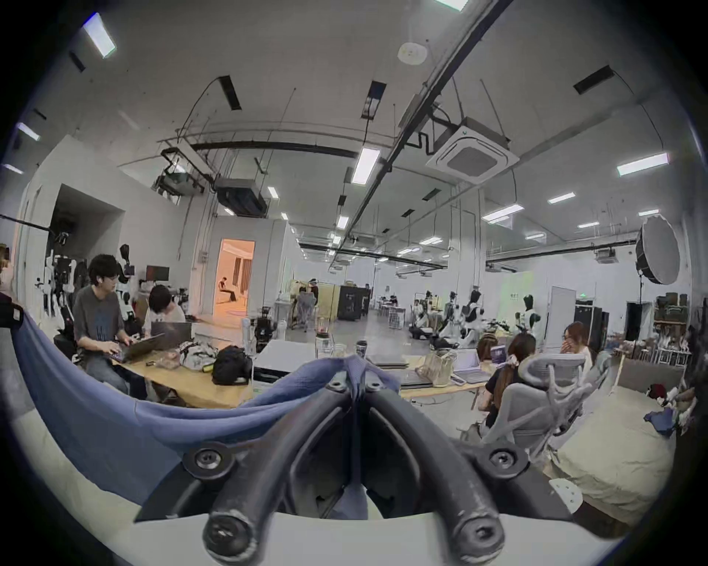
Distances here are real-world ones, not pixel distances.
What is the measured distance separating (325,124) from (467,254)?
5225mm

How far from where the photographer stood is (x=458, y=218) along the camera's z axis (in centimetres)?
594.2

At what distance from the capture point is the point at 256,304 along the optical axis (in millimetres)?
5541

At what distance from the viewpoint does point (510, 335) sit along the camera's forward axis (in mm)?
3008

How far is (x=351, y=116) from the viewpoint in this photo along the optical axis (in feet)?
11.188

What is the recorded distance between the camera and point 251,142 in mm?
2876

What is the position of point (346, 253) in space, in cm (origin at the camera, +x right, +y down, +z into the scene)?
(-27.3, -114.7, 808.7)

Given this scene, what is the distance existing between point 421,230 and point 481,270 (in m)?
3.056

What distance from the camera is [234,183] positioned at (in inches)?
158.85

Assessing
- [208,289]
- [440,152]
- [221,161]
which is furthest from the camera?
[208,289]

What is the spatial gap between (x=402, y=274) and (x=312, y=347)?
6.926 m

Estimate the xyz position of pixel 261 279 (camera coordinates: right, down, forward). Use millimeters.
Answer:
(-2624, -116, 5630)

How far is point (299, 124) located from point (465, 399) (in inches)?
211.95

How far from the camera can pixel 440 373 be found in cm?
119.5

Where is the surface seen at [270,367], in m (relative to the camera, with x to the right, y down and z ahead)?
(-0.461, 0.467, 1.036)

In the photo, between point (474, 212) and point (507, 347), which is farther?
point (474, 212)

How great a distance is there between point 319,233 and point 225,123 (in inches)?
222.13

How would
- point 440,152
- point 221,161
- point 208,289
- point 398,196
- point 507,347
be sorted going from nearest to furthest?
point 507,347
point 440,152
point 221,161
point 208,289
point 398,196

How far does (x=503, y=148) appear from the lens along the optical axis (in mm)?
1854

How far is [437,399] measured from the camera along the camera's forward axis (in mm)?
2371

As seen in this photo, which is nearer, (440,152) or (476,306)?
(440,152)

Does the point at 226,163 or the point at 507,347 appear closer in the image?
the point at 507,347

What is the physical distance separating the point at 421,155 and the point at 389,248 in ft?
14.212
